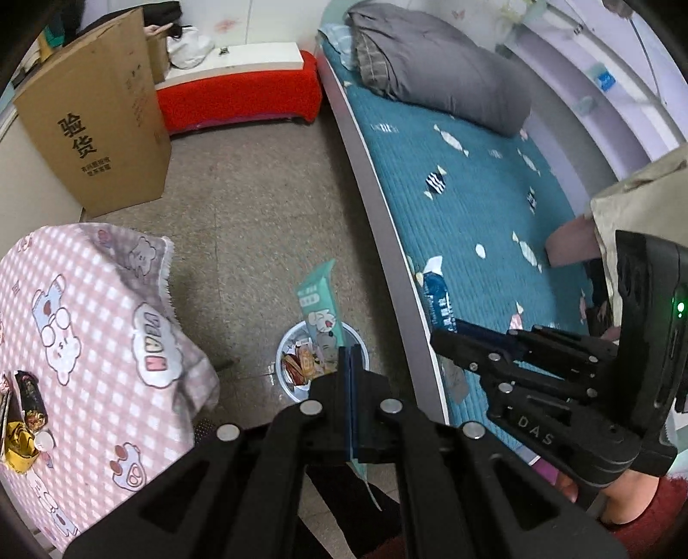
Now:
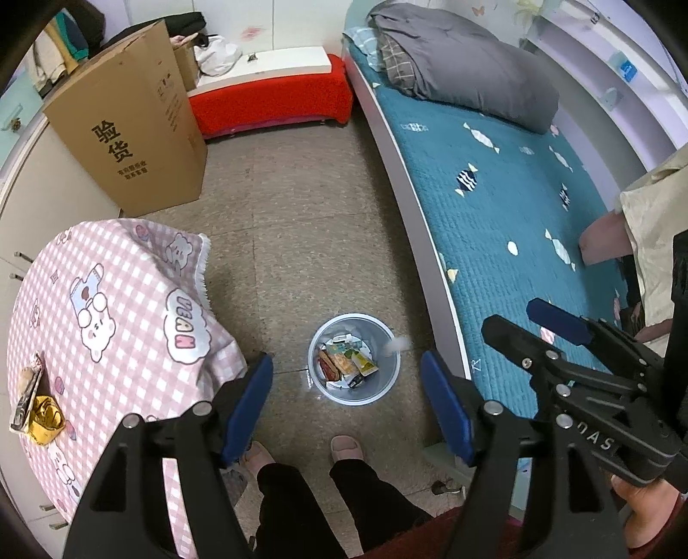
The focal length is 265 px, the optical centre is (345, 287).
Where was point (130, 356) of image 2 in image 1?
[99, 379]
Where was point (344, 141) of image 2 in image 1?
[310, 139]
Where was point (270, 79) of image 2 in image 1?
[240, 74]
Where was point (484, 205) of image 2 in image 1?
[452, 208]
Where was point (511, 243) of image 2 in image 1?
[478, 246]
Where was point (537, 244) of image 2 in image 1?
[504, 247]
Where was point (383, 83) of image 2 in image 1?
[355, 82]
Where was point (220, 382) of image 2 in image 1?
[195, 402]
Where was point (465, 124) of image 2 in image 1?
[435, 126]
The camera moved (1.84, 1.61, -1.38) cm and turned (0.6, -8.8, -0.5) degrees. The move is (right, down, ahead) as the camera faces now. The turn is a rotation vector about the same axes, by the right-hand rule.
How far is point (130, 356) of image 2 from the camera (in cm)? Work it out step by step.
Match in image 1: (99, 379)
Lens distortion: too large to triangulate
Depth: about 21.8 cm
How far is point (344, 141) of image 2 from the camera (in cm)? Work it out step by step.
Match in image 1: (310, 139)
Lens distortion: too large to triangulate
Depth: about 124.6 cm
